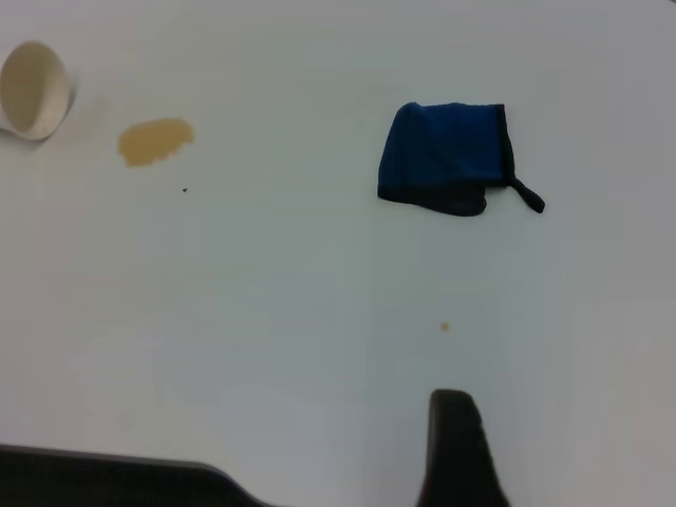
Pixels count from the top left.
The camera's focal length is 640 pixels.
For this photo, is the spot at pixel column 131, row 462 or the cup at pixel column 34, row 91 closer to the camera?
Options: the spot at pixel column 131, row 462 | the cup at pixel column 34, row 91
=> the spot at pixel column 131, row 462
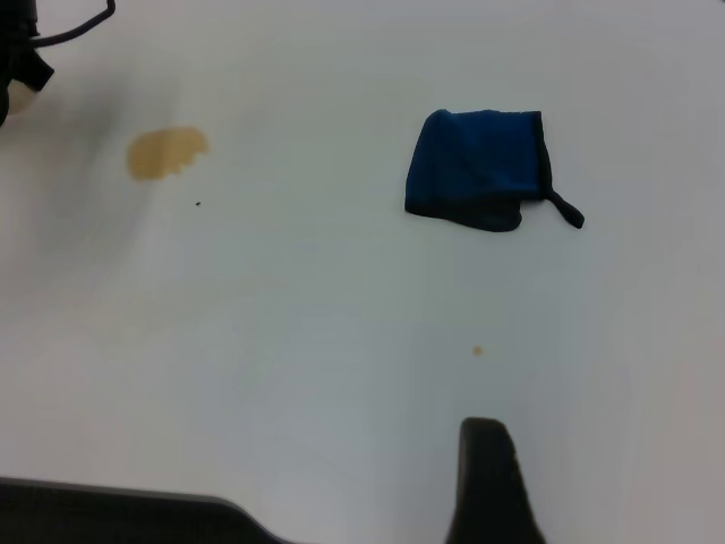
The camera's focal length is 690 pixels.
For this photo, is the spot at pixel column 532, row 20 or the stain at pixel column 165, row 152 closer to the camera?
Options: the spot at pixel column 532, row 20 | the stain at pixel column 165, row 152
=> the stain at pixel column 165, row 152
